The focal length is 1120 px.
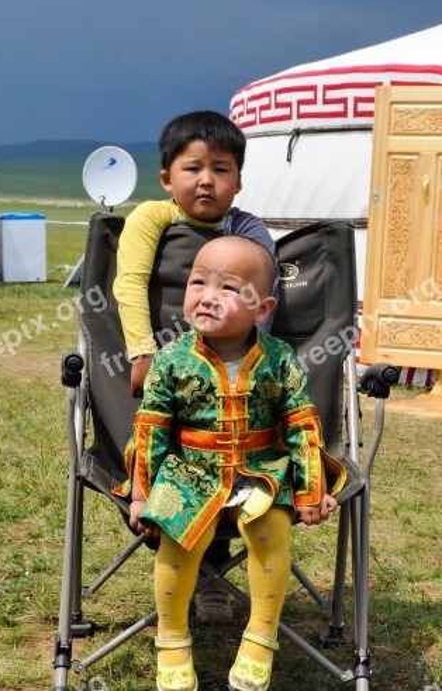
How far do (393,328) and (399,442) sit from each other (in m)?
1.53

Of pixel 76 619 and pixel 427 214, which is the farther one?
pixel 427 214

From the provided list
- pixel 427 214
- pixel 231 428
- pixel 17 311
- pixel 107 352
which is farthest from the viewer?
pixel 17 311

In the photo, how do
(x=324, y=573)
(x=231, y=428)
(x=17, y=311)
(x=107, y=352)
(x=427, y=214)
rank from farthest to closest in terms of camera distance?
(x=17, y=311) > (x=427, y=214) > (x=324, y=573) > (x=107, y=352) > (x=231, y=428)

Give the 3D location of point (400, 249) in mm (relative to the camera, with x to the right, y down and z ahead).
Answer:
(1114, -594, 6985)

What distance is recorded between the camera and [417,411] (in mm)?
6466

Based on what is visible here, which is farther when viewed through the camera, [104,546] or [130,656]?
[104,546]

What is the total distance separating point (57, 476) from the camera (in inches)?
180

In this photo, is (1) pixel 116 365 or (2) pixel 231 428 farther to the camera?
(1) pixel 116 365

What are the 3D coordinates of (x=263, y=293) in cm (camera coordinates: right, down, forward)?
(10, -12, 261)

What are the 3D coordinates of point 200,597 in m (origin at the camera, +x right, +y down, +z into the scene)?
(-0.06, 0.72, 3.20)

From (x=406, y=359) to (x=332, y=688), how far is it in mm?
4381

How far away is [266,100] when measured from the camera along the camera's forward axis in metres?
7.99

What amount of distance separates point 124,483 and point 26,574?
0.99 metres

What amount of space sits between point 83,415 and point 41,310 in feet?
27.8

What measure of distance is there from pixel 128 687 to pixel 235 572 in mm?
894

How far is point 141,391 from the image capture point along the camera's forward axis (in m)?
2.91

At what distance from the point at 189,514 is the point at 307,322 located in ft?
2.98

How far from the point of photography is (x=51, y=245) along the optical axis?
26.1m

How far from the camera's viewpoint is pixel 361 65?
7317 mm

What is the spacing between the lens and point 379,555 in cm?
378

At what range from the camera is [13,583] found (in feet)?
11.2

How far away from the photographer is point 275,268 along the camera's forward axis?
2.68 m
